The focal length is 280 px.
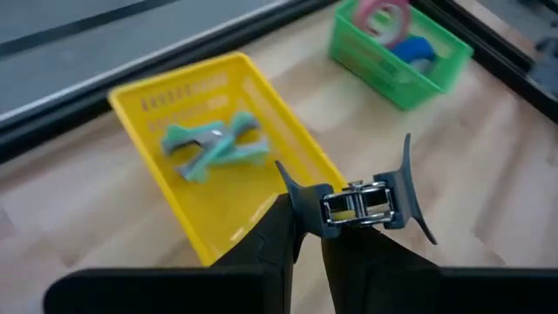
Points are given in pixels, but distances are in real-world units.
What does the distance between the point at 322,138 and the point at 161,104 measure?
16.7 cm

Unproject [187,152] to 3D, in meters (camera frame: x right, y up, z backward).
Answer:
(-0.087, 0.007, -0.260)

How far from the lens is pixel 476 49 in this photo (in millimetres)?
432

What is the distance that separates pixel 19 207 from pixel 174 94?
0.151 meters

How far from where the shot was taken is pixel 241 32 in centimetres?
33.7

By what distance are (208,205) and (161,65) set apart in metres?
0.163

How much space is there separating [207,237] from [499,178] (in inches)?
13.20

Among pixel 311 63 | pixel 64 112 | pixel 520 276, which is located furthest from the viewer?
pixel 311 63

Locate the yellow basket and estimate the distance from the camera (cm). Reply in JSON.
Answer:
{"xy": [161, 94], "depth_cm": 23.1}

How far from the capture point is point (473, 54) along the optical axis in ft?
1.428

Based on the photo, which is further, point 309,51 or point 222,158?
point 309,51

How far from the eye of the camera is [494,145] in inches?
13.97

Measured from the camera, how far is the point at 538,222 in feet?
1.021

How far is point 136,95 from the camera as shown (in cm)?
21.9

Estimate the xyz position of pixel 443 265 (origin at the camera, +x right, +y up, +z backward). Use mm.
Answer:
(154, -101, -267)

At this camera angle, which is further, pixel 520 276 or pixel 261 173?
pixel 261 173

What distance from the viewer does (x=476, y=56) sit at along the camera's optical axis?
1.424ft

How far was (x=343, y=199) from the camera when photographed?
2.89 inches
